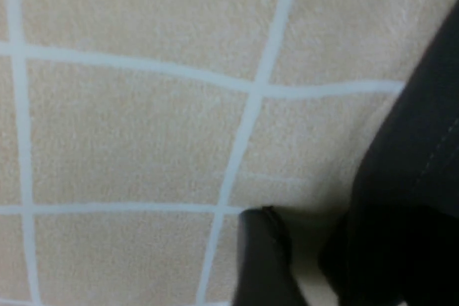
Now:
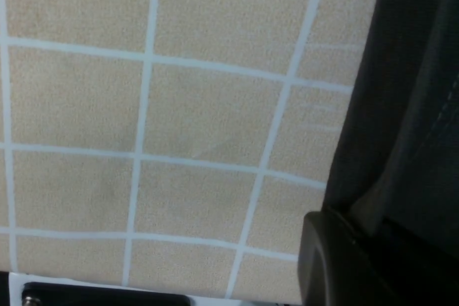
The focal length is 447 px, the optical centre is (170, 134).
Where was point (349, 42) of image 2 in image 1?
[296, 177]
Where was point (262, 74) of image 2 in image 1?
[184, 214]
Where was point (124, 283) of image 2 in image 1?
out of view
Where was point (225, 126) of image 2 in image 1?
[141, 267]
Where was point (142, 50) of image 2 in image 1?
[14, 194]
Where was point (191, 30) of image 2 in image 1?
[79, 171]
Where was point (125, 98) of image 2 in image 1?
[1, 246]
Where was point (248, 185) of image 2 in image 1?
out of view
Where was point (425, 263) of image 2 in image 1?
on the gripper
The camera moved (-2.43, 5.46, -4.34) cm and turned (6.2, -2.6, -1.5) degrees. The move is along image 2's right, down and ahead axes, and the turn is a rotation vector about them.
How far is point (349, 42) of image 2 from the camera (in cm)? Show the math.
Match in image 1: (296, 177)
Lens distortion: small
With the camera's turn undone = (296, 177) rotated by (-6.2, 2.6, 1.5) degrees = (319, 231)
Parallax in y = 231 - 42 = 189 px
Pixels from centre = 231 - 134 = 97 px
Depth = (focal length * move down - pixels from centre * move ahead) / parallax = (447 * 5.46 - 97 * (-4.34)) / 189 = (2440.62 - (-420.98)) / 189 = 2861.6 / 189 = 15.1 cm
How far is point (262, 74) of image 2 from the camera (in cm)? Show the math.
Match in image 1: (184, 214)
Lens distortion: small
With the camera's turn undone = (184, 214) rotated by (-6.2, 2.6, 1.5) degrees = (202, 266)
Parallax in y = 266 - 74 = 192 px
Pixels from centre = 266 - 134 = 132 px
Depth = (focal length * move down - pixels from centre * move ahead) / parallax = (447 * 5.46 - 132 * (-4.34)) / 192 = (2440.62 - (-572.88)) / 192 = 3013.5 / 192 = 15.7 cm
